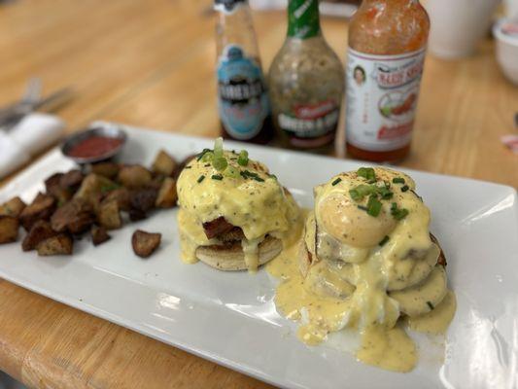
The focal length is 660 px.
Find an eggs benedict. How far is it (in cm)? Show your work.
Pixel: (367, 268)
Opposite edges: (356, 171), (379, 366)
Apparent size = √((379 - 356)² + (366 - 171)²) = 196 px
Real size ≈ 12.6 cm
Distance = focal length · real size / apparent size = 660 · 12.6 / 196 = 42.4 cm
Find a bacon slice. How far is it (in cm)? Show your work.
Pixel: (217, 228)
Opposite edges: (204, 229), (234, 226)
Apparent size = √((234 - 204)² + (229 - 226)²) = 30 px
Real size ≈ 2.2 cm
Distance = focal length · real size / apparent size = 660 · 2.2 / 30 = 48.4 cm
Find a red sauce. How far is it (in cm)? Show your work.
Pixel: (94, 147)
Opposite edges: (67, 153), (121, 140)
Apparent size = √((121 - 67)² + (153 - 140)²) = 56 px
Real size ≈ 5.2 cm
Distance = focal length · real size / apparent size = 660 · 5.2 / 56 = 61.3 cm
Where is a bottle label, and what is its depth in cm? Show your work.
Pixel: (382, 99)
Opposite edges: (372, 151), (390, 55)
Apparent size = √((390 - 372)² + (151 - 55)²) = 98 px
Real size ≈ 7.6 cm
Distance = focal length · real size / apparent size = 660 · 7.6 / 98 = 51.2 cm
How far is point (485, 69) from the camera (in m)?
0.705
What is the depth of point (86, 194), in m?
0.545
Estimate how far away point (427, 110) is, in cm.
65.0
